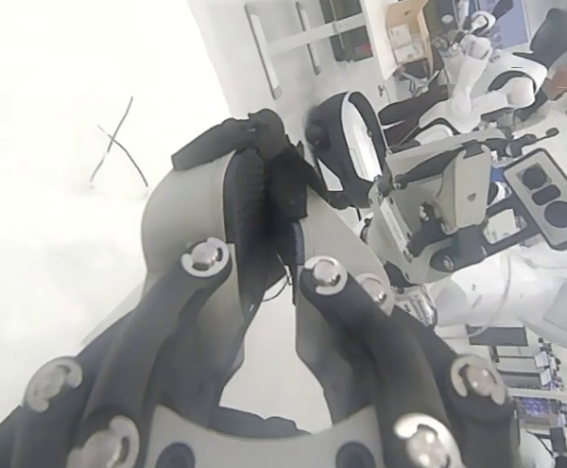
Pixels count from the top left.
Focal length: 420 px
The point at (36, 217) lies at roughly 36 cm from the camera.
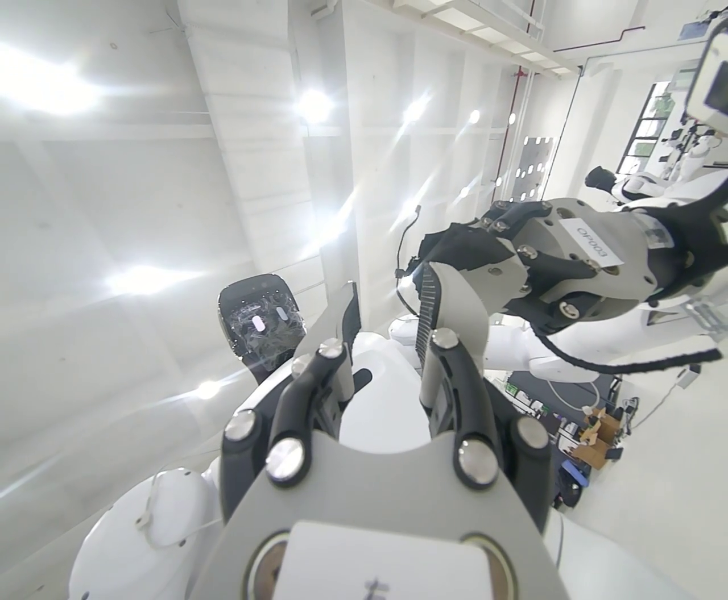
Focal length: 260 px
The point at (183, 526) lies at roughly 26 cm from the camera.
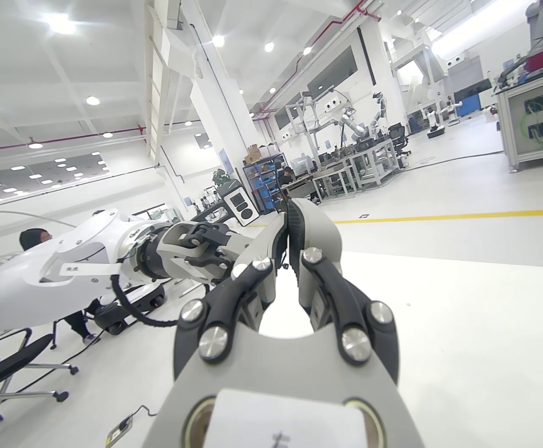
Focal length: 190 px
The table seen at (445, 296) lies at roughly 39 cm from the camera.
